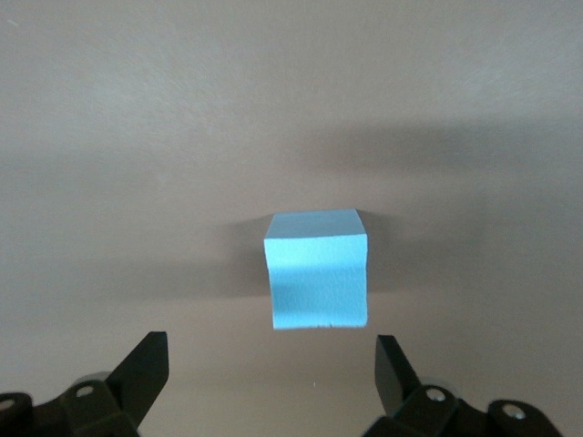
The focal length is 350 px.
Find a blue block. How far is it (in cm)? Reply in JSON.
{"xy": [314, 248], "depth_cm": 19.3}
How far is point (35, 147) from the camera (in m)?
0.254
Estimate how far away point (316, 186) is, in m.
0.255
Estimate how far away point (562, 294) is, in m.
0.270
